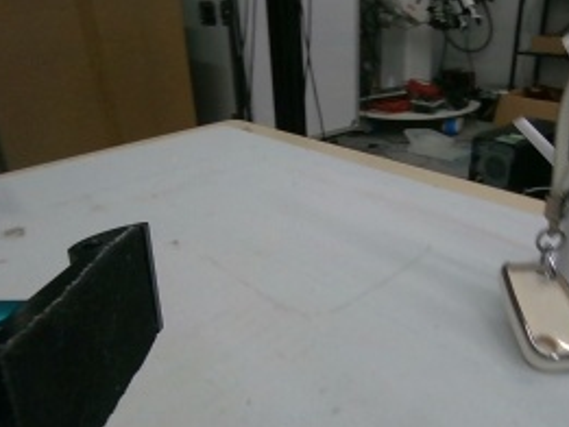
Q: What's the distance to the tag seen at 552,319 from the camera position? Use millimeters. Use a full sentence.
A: Measured from the camera, the tag seen at 552,319 is 249 mm away.
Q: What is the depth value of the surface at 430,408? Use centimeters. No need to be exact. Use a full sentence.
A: From the lens, the surface at 430,408 is about 22 cm away.
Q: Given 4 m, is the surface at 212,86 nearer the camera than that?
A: yes
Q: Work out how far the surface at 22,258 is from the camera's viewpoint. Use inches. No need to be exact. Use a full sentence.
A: The estimated depth of the surface at 22,258 from the camera is 16 in.
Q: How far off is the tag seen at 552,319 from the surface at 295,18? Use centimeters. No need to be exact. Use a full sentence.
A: The direct distance between the surface at 295,18 and the tag seen at 552,319 works out to 131 cm.
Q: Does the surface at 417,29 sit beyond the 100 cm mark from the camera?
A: yes
